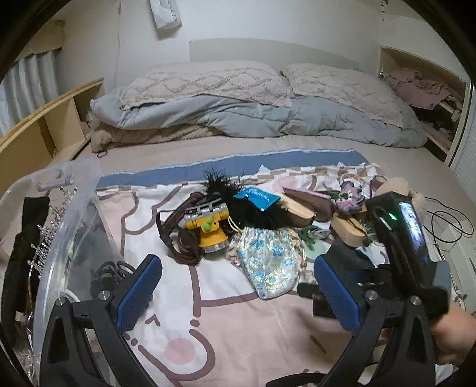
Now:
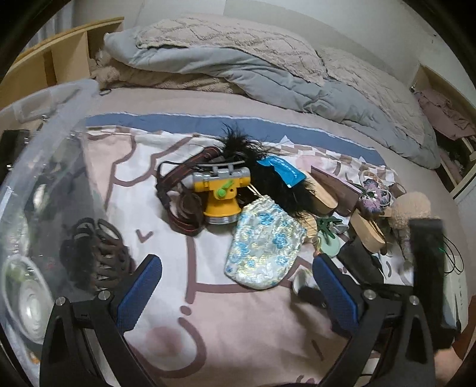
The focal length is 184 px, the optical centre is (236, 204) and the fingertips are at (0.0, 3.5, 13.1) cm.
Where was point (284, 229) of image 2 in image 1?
[274, 241]
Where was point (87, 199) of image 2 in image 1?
[107, 247]
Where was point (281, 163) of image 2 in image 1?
[254, 192]
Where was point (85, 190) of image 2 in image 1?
[104, 241]
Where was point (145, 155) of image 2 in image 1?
[147, 207]
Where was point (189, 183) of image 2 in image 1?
[183, 224]
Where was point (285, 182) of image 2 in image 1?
[258, 208]
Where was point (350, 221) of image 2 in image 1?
[331, 224]
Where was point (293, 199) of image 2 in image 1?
[268, 220]
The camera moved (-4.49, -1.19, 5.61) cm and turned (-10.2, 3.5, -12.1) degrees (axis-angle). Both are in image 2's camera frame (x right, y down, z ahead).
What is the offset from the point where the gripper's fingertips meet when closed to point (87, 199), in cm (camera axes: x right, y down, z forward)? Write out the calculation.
In image 1: (107, 247)
Lens distortion: too large to triangulate
Depth by eye ≈ 16.5 cm
Right of the camera ≈ -17.7 cm
Down from the camera ≈ -0.6 cm
From the fingertips = (right, down, depth) − fingertips = (-17.7, -0.6, 16.5) − (0.0, 3.5, 13.1) = (-17.7, -4.1, 3.4) cm
Would closing now pinch that exact spot? no
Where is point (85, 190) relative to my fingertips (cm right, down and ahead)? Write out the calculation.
In image 1: (104, 241)
Lens distortion: too large to triangulate
Depth by eye ≈ 15.8 cm
Right of the camera ≈ -17.4 cm
Down from the camera ≈ -1.5 cm
From the fingertips = (right, down, depth) − fingertips = (-17.4, -1.5, 15.8) − (0.0, 3.5, 13.1) = (-17.4, -5.0, 2.7) cm
Would closing now pinch that exact spot? no
